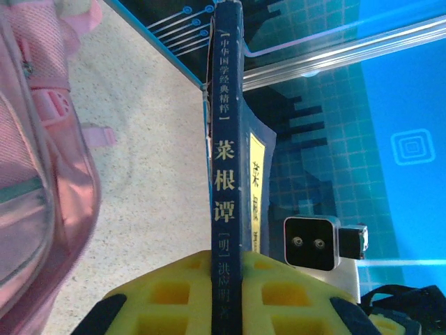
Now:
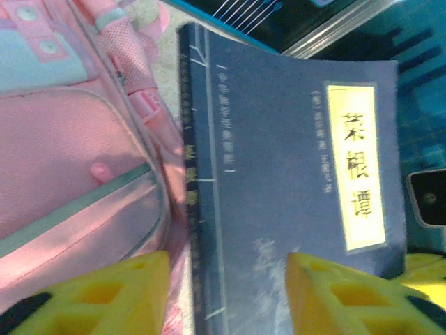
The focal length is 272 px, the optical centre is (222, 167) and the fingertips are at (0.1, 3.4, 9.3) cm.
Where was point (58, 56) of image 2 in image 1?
out of view
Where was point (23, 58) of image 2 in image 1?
out of view
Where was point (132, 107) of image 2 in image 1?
[33, 105]
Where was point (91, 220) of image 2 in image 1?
out of view
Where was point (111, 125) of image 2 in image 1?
[3, 125]
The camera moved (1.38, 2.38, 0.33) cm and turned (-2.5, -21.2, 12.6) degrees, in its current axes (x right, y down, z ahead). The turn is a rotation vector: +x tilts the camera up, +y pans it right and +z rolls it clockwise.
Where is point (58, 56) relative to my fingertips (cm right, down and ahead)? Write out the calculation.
Match in image 1: out of view, so can't triangulate
Estimated depth ≈ 24.2 cm
Right of the camera ≈ -14.9 cm
Down from the camera ≈ -10.0 cm
Offset = (right, down, depth) - fingertips = (-14.9, -10.0, 24.2) - (0.1, 3.4, 9.3) = (-15.0, -13.4, 14.9) cm
Between the fingers? no
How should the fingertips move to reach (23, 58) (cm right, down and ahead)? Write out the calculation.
Match in image 1: out of view, so can't triangulate
Estimated depth ≈ 22.2 cm
Right of the camera ≈ -16.5 cm
Down from the camera ≈ -8.9 cm
Offset = (right, down, depth) - fingertips = (-16.5, -8.9, 22.2) - (0.1, 3.4, 9.3) = (-16.6, -12.3, 12.9) cm
Between the fingers? no
